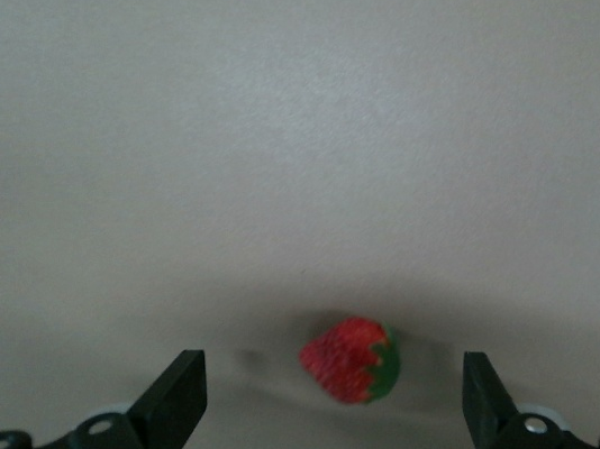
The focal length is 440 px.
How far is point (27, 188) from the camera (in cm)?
18.0
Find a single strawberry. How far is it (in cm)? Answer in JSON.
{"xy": [351, 358], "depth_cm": 15.9}
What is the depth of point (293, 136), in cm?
18.0
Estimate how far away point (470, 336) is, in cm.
17.6
